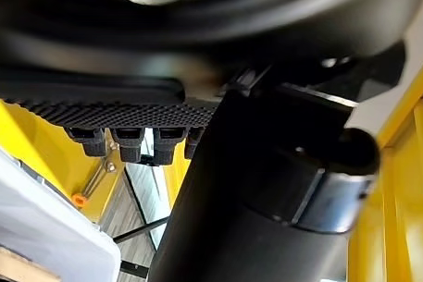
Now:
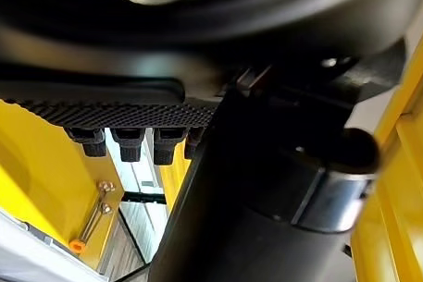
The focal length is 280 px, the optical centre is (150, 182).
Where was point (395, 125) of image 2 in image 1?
[413, 108]
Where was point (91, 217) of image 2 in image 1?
[95, 174]
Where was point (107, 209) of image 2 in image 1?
[112, 167]
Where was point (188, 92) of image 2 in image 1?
on the gripper
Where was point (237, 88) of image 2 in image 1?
on the gripper
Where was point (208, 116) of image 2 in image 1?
on the gripper
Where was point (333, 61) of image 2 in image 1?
on the gripper
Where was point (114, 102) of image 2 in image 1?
on the gripper
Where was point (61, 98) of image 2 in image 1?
on the gripper
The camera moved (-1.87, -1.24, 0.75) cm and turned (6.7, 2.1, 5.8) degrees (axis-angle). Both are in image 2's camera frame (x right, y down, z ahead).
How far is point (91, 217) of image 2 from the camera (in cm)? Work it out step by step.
Same point in image 1: (95, 174)
Lens distortion: small
With the camera's turn undone = (95, 174) rotated by (-6.7, -2.1, -5.8) degrees = (85, 213)
Parallax in x = 85 - 91 = -6 px, too small to triangulate
Estimated depth ~ 82.6 cm
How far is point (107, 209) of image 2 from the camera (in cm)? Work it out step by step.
Same point in image 1: (112, 167)
Lens distortion: small
With the camera's turn undone = (112, 167) rotated by (-6.7, -2.1, -5.8) degrees = (102, 204)
Parallax in x = 102 - 107 = -5 px, too small to triangulate
Estimated depth ~ 91.2 cm
